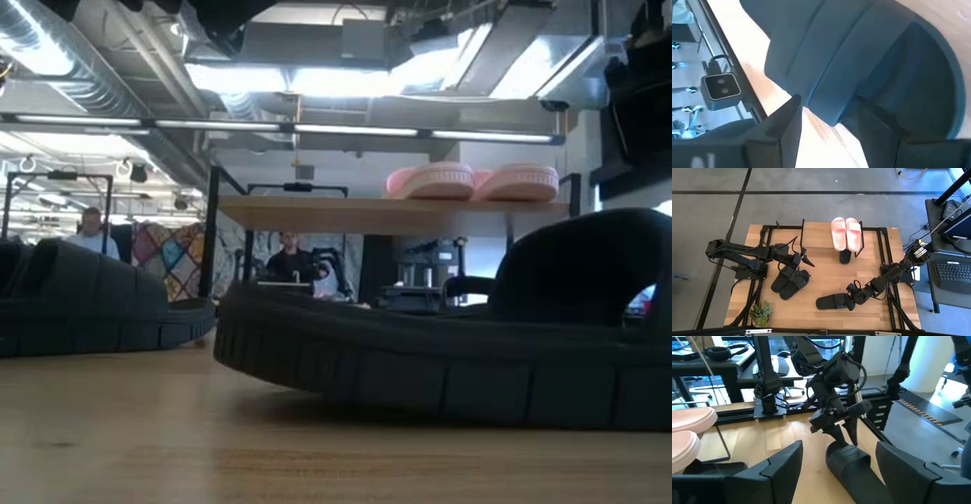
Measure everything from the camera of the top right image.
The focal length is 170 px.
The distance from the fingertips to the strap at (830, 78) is 1.5 cm.
